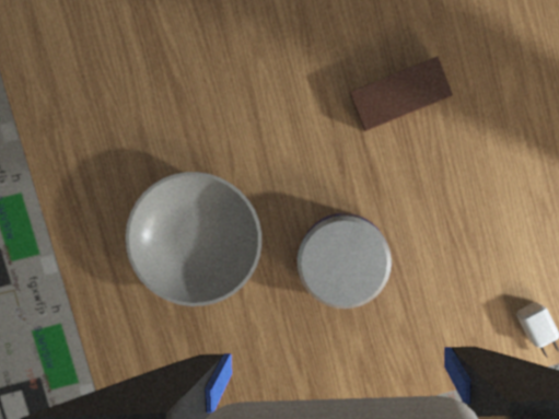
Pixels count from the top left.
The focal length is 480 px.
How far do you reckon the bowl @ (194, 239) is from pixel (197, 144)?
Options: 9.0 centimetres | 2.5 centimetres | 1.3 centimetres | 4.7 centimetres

9.0 centimetres

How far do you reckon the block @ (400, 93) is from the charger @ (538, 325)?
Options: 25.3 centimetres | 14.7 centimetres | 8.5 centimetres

25.3 centimetres

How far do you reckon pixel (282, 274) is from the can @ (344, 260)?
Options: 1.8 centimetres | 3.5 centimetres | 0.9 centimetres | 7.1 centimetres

7.1 centimetres

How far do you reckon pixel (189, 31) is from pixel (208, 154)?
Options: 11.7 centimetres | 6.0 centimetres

11.7 centimetres

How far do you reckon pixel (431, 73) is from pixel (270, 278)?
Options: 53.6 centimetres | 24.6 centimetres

24.6 centimetres

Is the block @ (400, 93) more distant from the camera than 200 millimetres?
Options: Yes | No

Yes

